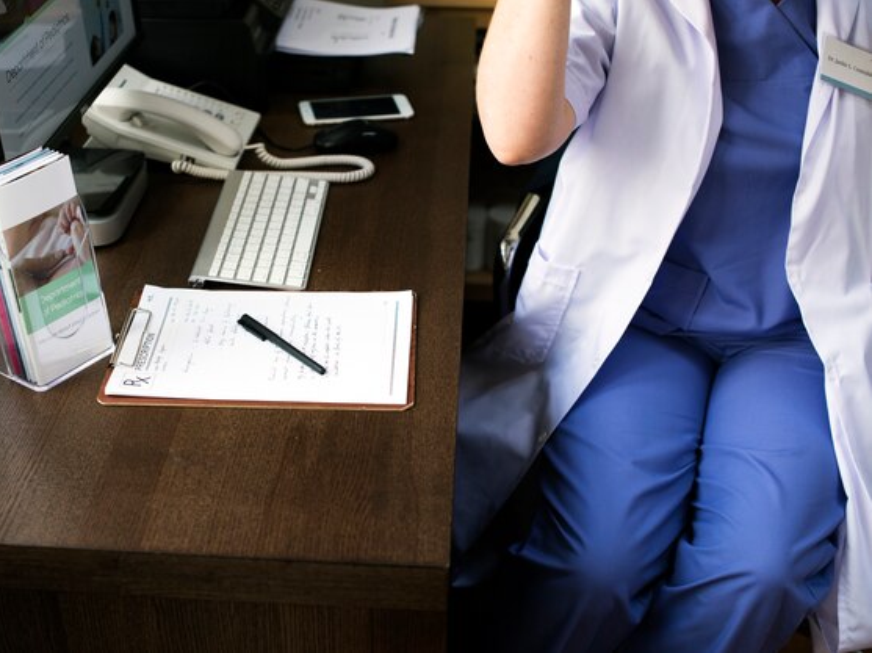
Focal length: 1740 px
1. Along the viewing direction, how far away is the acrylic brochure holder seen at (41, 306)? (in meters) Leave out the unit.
1.615
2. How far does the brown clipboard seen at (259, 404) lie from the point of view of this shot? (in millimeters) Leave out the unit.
1628
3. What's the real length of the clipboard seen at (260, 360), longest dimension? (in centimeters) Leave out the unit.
29.2
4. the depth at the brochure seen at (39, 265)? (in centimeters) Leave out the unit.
159.4
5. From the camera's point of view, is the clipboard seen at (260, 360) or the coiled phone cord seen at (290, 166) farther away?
coiled phone cord
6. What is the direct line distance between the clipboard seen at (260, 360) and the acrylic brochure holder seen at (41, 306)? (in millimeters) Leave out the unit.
216
